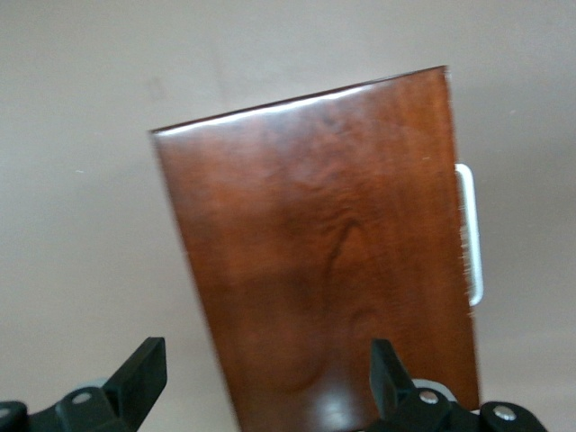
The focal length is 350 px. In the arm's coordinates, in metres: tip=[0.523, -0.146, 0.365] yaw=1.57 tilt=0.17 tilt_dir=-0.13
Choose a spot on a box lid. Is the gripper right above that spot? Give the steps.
Box lid: pixel (333, 261)
Going straight down, the gripper lands at: (283, 244)
Gap right in the image ≈ 0.046 m
Gap up in the image ≈ -0.017 m
Image right, in the arm's axes = (cos(yaw), sin(yaw)) = (cos(1.57), sin(1.57)) = (0.001, 1.000)
Image up, in the arm's axes = (-sin(yaw), cos(yaw)) = (-1.000, 0.001)
Move = gap right · image right + gap up · image up = 0.046 · (0.001, 1.000) + (-0.017) · (-1.000, 0.001) = (0.017, 0.046) m
New position = tip + move = (0.523, -0.146) + (0.017, 0.046) = (0.540, -0.100) m
Length of the move = √(0.017² + 0.046²) = 0.049 m
Lined up (within 0.02 m)? 0.049 ≥ 0.02, so no
